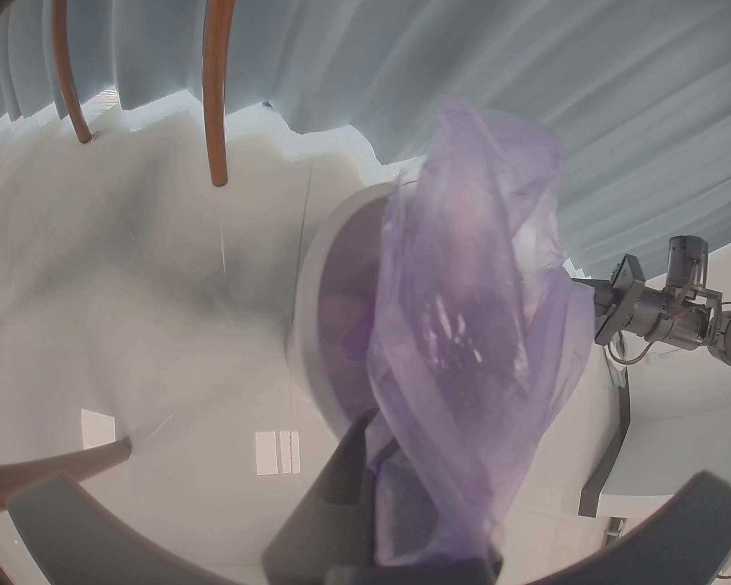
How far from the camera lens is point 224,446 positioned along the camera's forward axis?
23.4 cm

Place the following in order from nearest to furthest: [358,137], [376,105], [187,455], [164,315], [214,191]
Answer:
1. [187,455]
2. [164,315]
3. [214,191]
4. [376,105]
5. [358,137]

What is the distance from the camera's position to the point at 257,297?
12.73 inches

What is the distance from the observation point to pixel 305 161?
435 millimetres

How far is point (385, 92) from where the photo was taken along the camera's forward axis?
38.1 centimetres

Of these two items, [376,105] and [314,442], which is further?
[376,105]

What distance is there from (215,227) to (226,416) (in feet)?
0.887

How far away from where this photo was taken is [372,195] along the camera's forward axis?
0.151 meters

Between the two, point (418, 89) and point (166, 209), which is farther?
point (418, 89)

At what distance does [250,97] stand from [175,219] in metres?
0.281

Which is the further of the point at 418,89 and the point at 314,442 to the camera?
the point at 418,89

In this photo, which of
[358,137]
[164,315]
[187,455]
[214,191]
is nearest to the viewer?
[187,455]

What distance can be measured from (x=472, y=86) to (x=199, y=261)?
608 mm

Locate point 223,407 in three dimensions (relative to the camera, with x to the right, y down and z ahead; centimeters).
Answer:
(-18.1, 14.5, 25.3)

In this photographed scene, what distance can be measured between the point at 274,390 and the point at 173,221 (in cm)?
29.3

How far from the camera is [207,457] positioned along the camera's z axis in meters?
0.218

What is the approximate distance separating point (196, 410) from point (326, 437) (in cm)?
17.6

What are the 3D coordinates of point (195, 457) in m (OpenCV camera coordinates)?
(-0.209, 0.200, 0.211)

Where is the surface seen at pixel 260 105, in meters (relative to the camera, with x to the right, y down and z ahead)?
(-0.245, -0.428, 0.423)

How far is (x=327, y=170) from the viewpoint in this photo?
0.456 meters

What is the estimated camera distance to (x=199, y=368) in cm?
25.8

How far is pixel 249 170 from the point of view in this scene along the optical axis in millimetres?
373

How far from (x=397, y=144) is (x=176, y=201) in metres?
0.430
